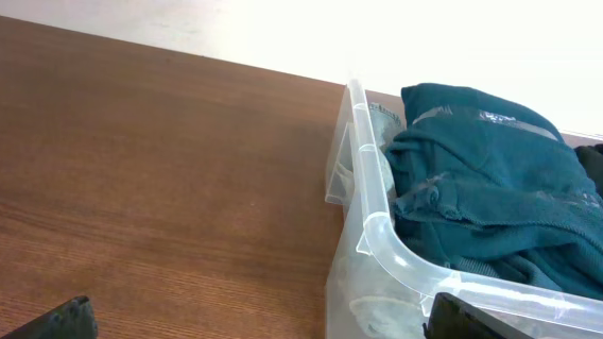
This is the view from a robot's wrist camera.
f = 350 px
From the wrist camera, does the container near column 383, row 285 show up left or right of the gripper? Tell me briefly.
The answer is right.
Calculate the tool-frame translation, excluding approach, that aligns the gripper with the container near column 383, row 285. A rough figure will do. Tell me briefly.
Go 53 millimeters right and 32 millimeters down.
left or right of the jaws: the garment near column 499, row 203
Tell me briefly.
That's right.
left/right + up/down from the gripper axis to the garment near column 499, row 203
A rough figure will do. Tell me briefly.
The gripper should go 139 millimeters right and 23 millimeters down.
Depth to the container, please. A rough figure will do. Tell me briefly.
Roughly 153 millimeters.
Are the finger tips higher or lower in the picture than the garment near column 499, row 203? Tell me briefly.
The finger tips are lower in the picture.
